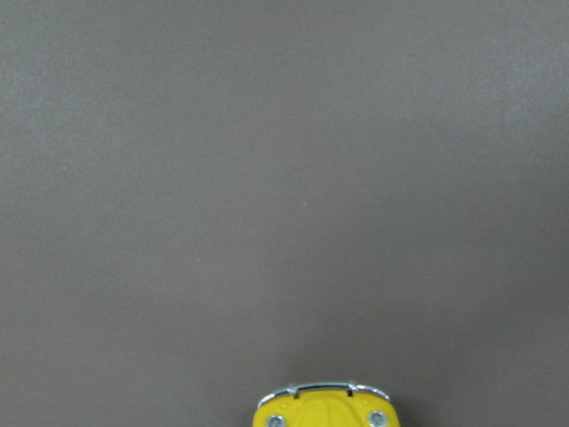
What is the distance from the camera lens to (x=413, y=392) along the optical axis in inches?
6.82

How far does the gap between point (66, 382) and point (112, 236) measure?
5.7cm

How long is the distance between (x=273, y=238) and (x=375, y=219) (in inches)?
1.62

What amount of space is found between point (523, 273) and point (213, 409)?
0.132m

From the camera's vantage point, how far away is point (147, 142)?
183 mm

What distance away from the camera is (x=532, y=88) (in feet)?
0.615

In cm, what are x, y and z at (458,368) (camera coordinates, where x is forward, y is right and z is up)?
(17.4, 6.8, -6.0)

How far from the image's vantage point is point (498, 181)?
18.3 centimetres

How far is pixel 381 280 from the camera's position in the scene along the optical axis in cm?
17.8

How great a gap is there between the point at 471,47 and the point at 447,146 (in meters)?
0.044

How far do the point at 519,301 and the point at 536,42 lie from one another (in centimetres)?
10.8

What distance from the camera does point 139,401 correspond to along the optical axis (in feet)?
0.562

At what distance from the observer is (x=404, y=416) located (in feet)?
0.565

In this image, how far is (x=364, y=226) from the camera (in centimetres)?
18.0

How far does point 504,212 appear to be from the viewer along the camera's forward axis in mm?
182

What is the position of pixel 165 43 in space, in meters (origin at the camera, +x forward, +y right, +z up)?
(0.187, -0.048, 0.069)

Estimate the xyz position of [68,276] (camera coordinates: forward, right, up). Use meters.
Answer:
(0.176, -0.083, -0.024)

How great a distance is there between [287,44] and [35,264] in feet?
0.433
